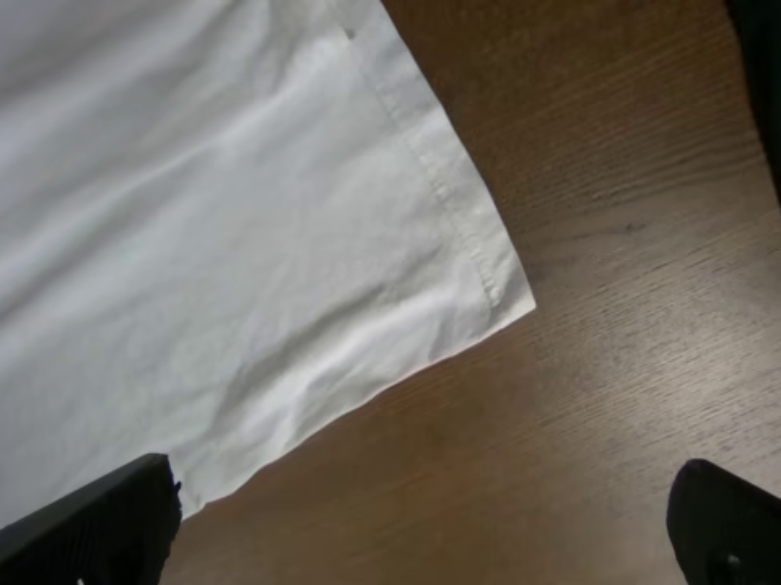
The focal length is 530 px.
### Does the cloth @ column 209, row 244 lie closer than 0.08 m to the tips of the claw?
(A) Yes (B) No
(B) No

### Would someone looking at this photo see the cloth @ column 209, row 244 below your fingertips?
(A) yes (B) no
(B) no

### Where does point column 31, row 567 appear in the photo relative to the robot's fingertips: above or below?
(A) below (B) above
(A) below

